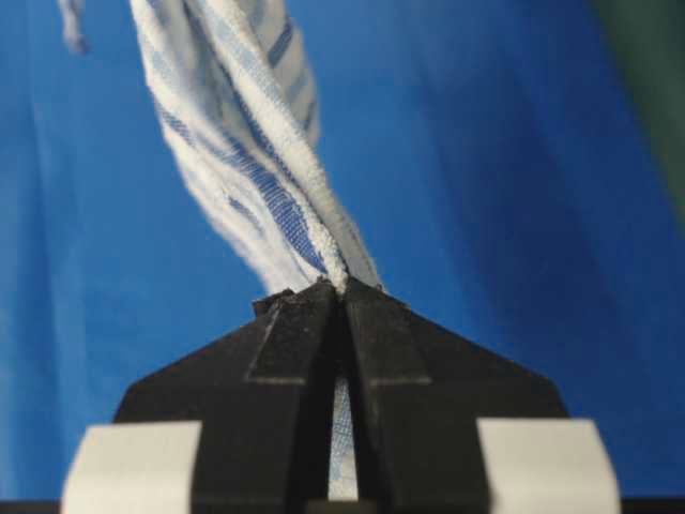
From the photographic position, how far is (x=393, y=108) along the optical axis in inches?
19.62

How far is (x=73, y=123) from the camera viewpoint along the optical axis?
475mm

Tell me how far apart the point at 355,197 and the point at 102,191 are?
0.168 meters

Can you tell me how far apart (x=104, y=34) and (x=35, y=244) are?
0.547ft

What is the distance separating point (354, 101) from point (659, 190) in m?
0.225

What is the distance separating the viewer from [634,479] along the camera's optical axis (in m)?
0.410

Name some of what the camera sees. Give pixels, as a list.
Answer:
- towel (252,162)

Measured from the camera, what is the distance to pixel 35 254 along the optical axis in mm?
439

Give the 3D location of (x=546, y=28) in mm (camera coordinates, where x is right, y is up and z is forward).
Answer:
(161, 184, 537)

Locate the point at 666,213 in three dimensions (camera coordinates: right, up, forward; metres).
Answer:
(0.228, 0.037, 0.484)

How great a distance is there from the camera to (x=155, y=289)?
43.5 centimetres

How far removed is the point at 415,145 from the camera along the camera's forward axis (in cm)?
48.8

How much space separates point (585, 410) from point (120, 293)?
29.6 cm

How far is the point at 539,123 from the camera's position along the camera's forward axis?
50.3 centimetres

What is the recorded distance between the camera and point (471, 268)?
45.6 centimetres
